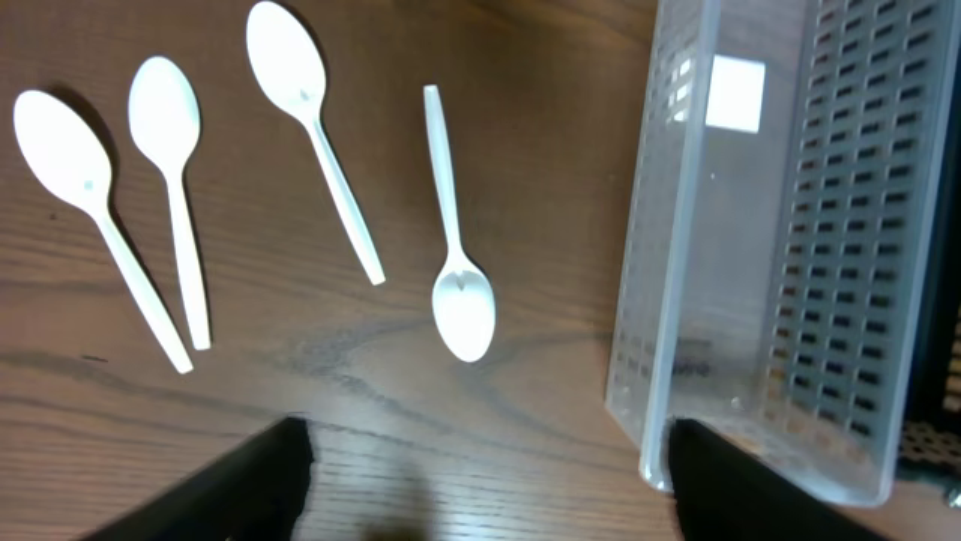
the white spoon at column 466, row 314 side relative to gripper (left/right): left
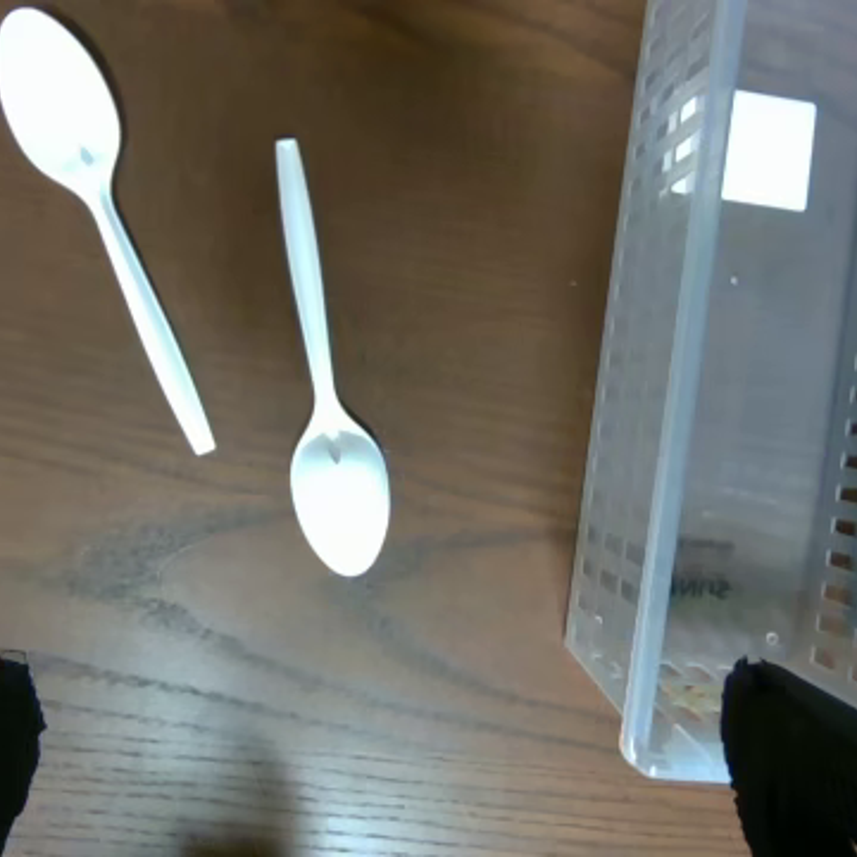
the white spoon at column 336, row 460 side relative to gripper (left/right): left
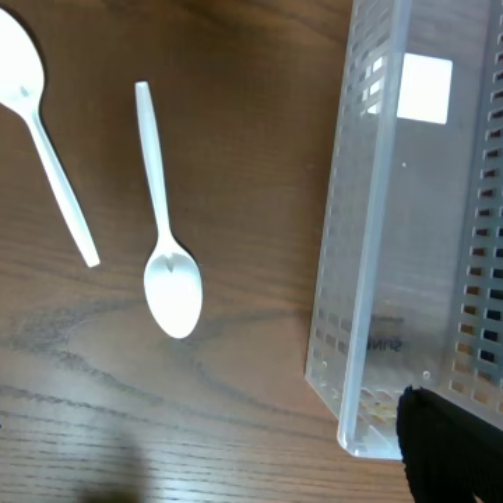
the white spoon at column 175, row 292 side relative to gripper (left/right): left
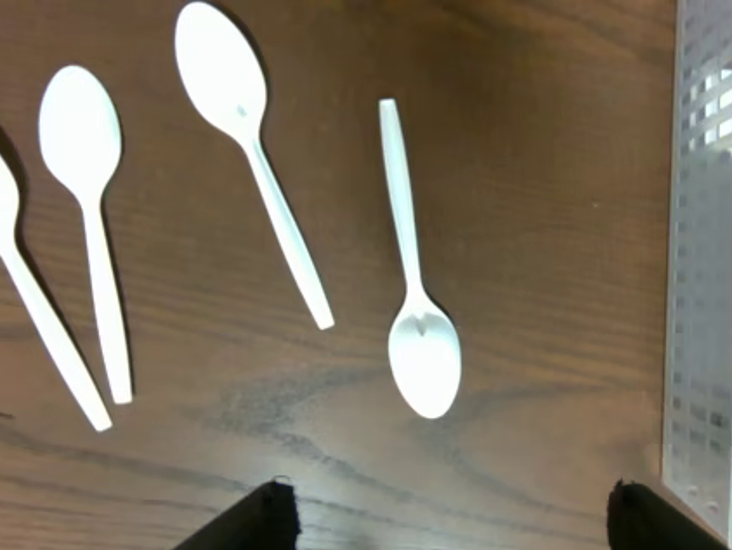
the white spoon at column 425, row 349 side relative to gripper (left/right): left
